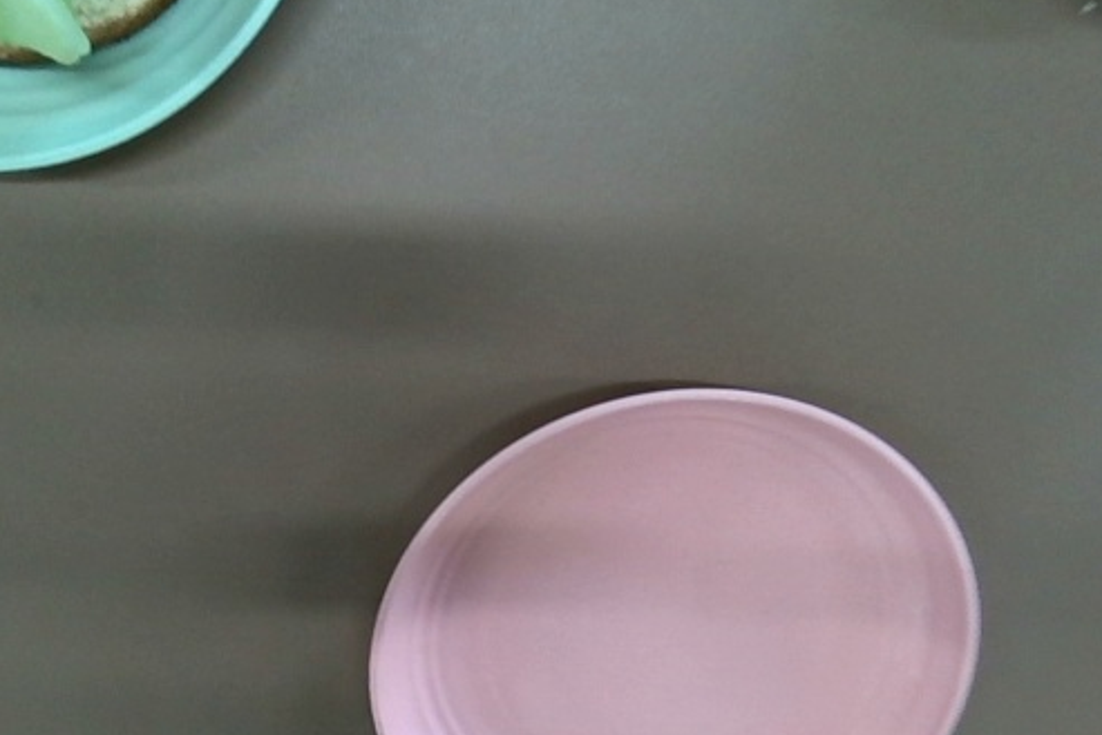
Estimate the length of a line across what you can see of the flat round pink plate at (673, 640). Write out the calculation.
Actual size ≈ 19.8 cm
Edge pixels: (373, 722), (970, 567)
Size in pixels = √((970 − 373)² + (722 − 567)²) = 617 px
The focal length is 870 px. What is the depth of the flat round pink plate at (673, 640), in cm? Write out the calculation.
Distance from the camera = focal length × actual size ÷ size in pixels = 870 × 19.8 ÷ 617 = 27.9 cm
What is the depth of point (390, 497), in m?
0.284
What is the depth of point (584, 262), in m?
0.259
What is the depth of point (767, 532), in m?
0.290
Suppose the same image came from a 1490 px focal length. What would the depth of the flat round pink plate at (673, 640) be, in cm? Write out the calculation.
Distance from the camera = focal length × actual size ÷ size in pixels = 1490 × 19.8 ÷ 617 = 47.8 cm
